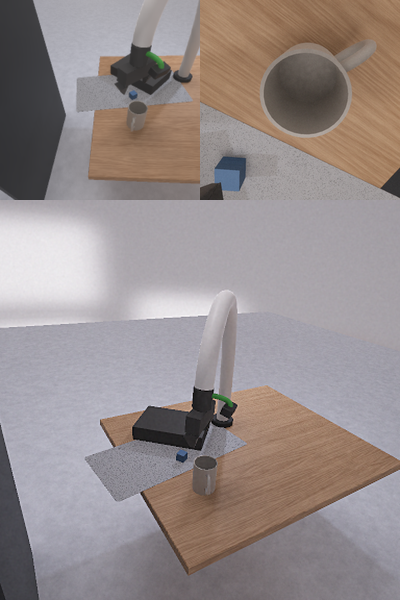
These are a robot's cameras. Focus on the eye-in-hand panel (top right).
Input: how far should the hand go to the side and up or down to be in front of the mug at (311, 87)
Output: Left: 0.3 inches, up: 0.5 inches
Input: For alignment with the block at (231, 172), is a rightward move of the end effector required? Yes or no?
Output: No
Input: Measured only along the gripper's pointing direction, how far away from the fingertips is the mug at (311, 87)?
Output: 6.7 inches
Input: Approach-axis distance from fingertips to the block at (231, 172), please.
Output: 5.7 inches
